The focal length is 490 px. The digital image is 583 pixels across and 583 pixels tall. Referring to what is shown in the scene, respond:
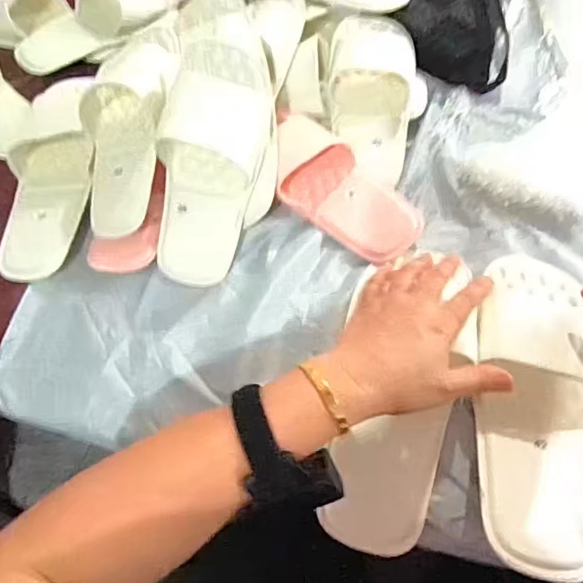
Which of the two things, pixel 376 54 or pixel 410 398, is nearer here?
pixel 410 398

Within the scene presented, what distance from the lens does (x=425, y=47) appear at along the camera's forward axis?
2.024ft

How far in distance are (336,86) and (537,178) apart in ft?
0.813

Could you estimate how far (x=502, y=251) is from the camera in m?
0.497

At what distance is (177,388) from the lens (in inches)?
17.91

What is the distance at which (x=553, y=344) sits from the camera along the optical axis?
410mm

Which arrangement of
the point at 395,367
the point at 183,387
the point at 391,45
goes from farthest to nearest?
the point at 391,45
the point at 183,387
the point at 395,367

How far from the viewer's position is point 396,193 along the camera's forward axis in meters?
0.523

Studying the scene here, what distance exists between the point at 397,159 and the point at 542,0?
338mm

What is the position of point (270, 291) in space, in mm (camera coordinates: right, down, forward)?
(-21, 0, 491)

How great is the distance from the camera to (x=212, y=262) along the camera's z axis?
1.634ft

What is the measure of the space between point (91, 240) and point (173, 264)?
9.4 centimetres

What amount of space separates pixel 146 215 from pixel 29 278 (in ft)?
0.466

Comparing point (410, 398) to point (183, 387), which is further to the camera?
point (183, 387)

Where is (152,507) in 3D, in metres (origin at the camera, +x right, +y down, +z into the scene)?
(-0.078, 0.122, 0.275)

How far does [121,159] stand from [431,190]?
0.328 metres

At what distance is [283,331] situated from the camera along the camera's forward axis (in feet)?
1.538

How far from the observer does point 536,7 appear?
2.118 ft

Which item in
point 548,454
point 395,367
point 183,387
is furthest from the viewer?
point 183,387

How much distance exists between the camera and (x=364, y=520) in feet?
1.284

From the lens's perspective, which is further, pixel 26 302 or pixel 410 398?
pixel 26 302

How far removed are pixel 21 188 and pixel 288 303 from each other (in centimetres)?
33.3

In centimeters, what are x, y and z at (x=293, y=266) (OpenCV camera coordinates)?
(0.2, -2.6, 50.3)
